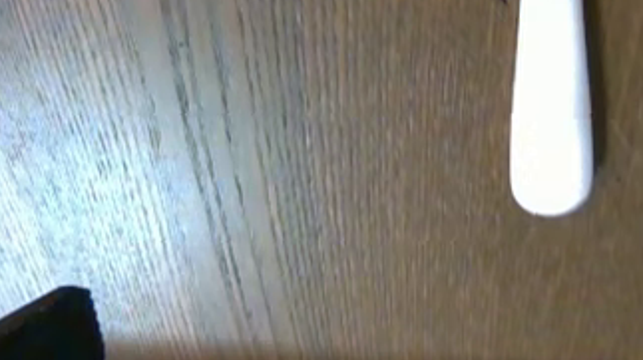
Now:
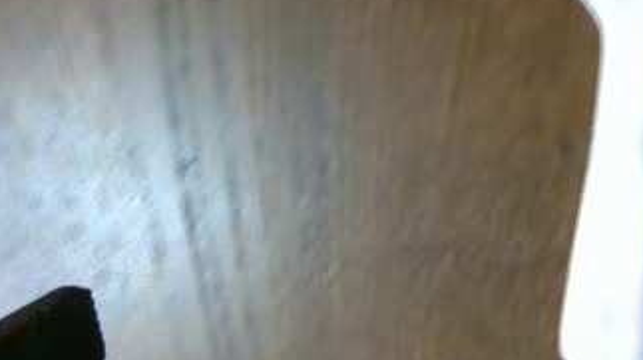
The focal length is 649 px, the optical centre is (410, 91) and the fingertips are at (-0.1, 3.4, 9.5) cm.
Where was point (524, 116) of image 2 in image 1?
out of view
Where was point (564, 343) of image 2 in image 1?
[513, 187]
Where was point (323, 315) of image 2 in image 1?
[305, 183]
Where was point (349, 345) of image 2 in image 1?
[330, 211]
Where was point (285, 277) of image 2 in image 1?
[269, 148]
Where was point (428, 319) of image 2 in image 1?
[397, 178]
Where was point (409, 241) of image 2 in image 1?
[376, 103]
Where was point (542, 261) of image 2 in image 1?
[489, 112]
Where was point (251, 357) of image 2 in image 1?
[245, 232]
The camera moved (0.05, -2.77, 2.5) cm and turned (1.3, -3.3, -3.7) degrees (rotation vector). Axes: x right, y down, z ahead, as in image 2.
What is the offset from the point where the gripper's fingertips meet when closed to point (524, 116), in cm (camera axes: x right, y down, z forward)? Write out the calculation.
In image 1: out of view, so can't triangulate
Depth ≈ 12.8 cm
Right of the camera = (x - centre x) * depth / focal length = (524 - 410) * 12.8 / 649 = 2.2 cm
Down from the camera = (y - centre y) * depth / focal length = (116 - 91) * 12.8 / 649 = 0.5 cm
From the fingertips = (right, down, depth) - fingertips = (2.2, 0.5, 12.8) - (-0.1, 3.4, 9.5) = (2.3, -2.9, 3.3) cm
Between the fingers? no
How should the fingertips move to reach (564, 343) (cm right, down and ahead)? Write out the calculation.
In image 1: (513, 187)
Lens distortion: small
Without the rotation = (513, 187) rotated by (-1.3, 3.3, 3.7) degrees = (545, 211)
Shift in y = 211 - 343 = -132 px
Pixels from centre = 211 - 91 = 120 px
Depth = (focal length * move down - pixels from centre * move ahead) / shift = (649 * (-2.77) - 120 * 2.5) / (-132) = (-1797.73 - 300) / (-132) = -2097.73 / (-132) = 15.9 cm
Right of the camera = (x - centre x) * depth / focal length = (564 - 410) * 15.9 / 649 = 3.8 cm
Down from the camera = (y - centre y) * depth / focal length = (343 - 91) * 15.9 / 649 = 6.2 cm
From the fingertips = (right, down, depth) - fingertips = (3.8, 6.2, 15.9) - (-0.1, 3.4, 9.5) = (3.9, 2.8, 6.4) cm
Between the fingers? no
